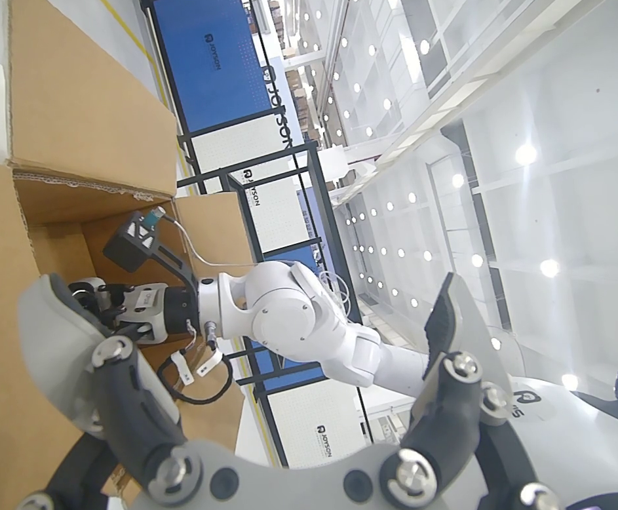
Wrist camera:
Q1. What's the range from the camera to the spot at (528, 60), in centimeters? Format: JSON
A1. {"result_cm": 418.9}

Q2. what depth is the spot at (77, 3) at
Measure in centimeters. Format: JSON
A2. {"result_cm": 178.3}

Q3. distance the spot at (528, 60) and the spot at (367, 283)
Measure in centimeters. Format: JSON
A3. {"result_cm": 468.0}

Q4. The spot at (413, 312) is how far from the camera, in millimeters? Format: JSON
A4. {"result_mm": 6778}

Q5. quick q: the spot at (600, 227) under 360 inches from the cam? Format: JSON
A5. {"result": true}

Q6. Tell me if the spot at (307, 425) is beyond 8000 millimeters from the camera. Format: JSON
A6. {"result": false}

